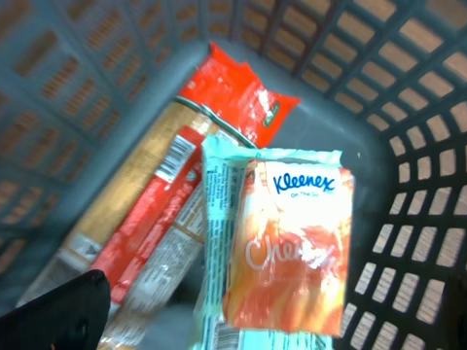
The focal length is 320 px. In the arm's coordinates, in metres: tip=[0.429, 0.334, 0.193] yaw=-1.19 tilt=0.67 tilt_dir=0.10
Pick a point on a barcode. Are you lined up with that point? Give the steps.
Barcode: pixel (182, 149)
Spot straight below the gripper: (247, 271)
Gap right in the image ≈ -0.035 m
Gap up in the image ≈ 0.074 m
Image right, in the arm's axes = (cos(yaw), sin(yaw)) = (cos(-1.19), sin(-1.19)) = (0.372, -0.928)
Image up, in the arm's axes = (-sin(yaw), cos(yaw)) = (0.928, 0.372)
Move = gap right × image right + gap up × image up = -0.035 × (0.372, -0.928) + 0.074 × (0.928, 0.372) = (0.056, 0.060) m
Goal = tip + move = (0.429, 0.334) + (0.056, 0.060) = (0.485, 0.394) m
Length of the move = √(0.056² + 0.060²) = 0.082 m
Lined up (within 0.02 m)? 0.082 ≥ 0.02, so no
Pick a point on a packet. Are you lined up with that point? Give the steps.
Packet: pixel (227, 158)
Spot straight below the gripper: (247, 271)
Gap right in the image ≈ -0.009 m
Gap up in the image ≈ 0.054 m
Image right, in the arm's axes = (cos(yaw), sin(yaw)) = (cos(-1.19), sin(-1.19)) = (0.372, -0.928)
Image up, in the arm's axes = (-sin(yaw), cos(yaw)) = (0.928, 0.372)
Move = gap right × image right + gap up × image up = -0.009 × (0.372, -0.928) + 0.054 × (0.928, 0.372) = (0.047, 0.028) m
Goal = tip + move = (0.429, 0.334) + (0.047, 0.028) = (0.476, 0.362) m
Length of the move = √(0.047² + 0.028²) = 0.055 m
Lined up (within 0.02 m)? 0.055 ≥ 0.02, so no
